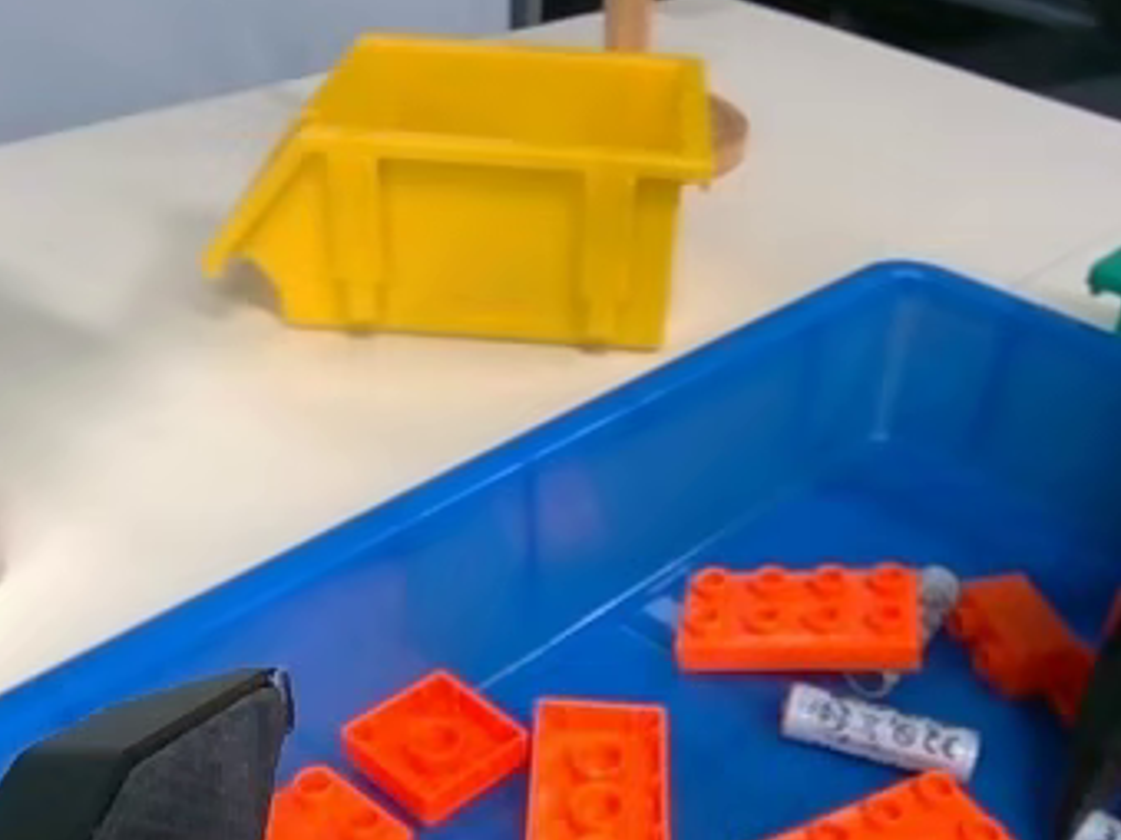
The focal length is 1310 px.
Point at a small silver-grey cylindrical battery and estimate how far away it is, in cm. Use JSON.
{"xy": [871, 732], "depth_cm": 30.5}
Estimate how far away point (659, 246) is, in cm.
44.7
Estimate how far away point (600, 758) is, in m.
0.29
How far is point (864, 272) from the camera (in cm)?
40.0
